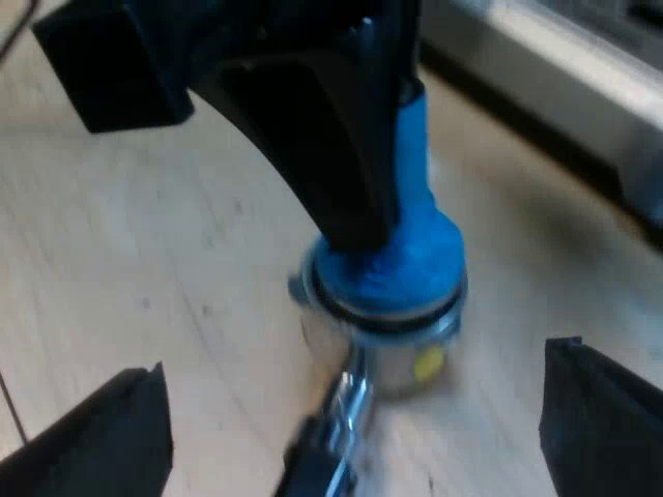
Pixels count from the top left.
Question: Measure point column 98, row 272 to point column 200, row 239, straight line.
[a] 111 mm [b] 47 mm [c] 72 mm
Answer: [b] 47 mm

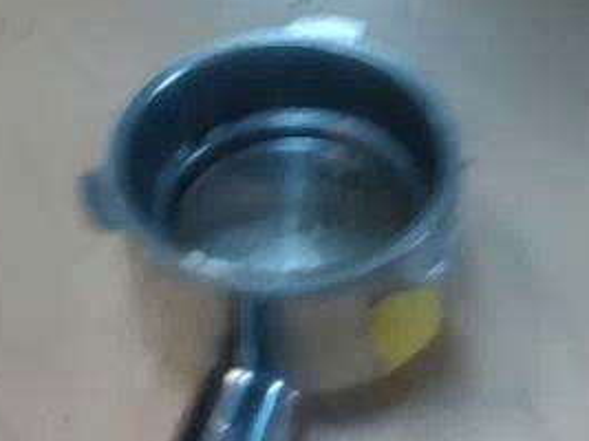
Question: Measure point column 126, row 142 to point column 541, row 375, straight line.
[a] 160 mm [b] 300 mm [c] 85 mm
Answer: [c] 85 mm

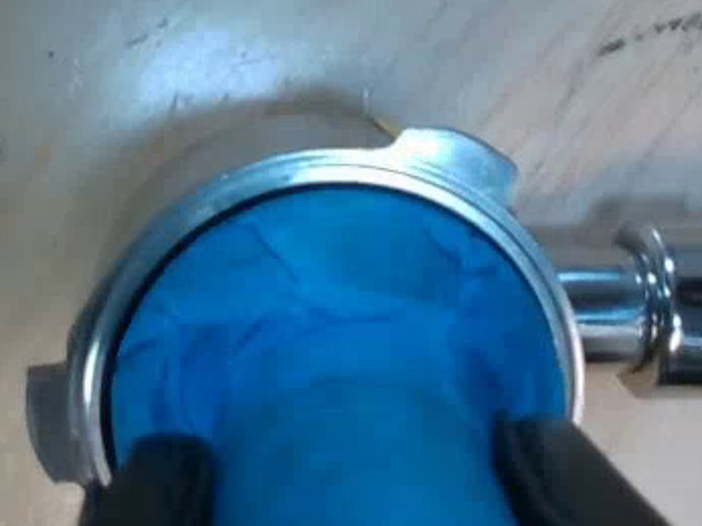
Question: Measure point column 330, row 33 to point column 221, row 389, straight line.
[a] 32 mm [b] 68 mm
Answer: [b] 68 mm

